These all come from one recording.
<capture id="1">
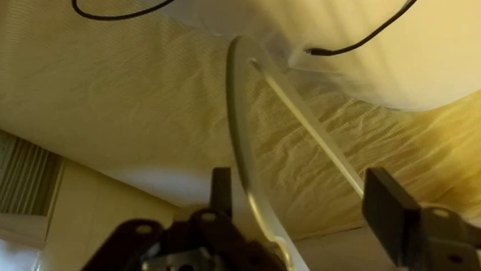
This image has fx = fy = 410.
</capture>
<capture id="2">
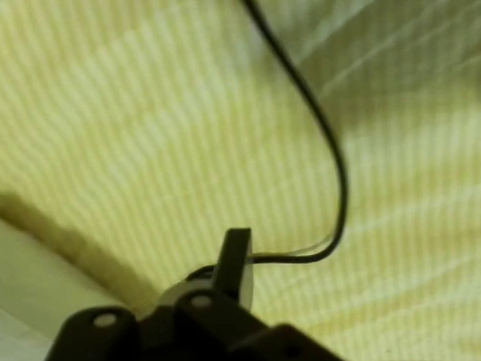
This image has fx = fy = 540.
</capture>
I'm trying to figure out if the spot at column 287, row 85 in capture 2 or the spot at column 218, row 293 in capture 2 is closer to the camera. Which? spot at column 218, row 293 in capture 2
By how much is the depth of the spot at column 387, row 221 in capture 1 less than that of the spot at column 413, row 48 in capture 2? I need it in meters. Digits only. 0.096
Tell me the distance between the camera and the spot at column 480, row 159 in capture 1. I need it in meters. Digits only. 1.241
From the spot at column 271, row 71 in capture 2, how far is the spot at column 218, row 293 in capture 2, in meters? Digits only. 0.162
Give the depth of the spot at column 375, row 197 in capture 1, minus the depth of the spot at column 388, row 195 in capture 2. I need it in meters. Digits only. -0.130
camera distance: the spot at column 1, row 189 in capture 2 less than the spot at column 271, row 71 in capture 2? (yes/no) No.
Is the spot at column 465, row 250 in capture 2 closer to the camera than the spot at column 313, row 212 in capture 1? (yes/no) Yes.
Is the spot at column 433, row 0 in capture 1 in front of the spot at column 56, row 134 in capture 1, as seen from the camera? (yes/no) Yes.
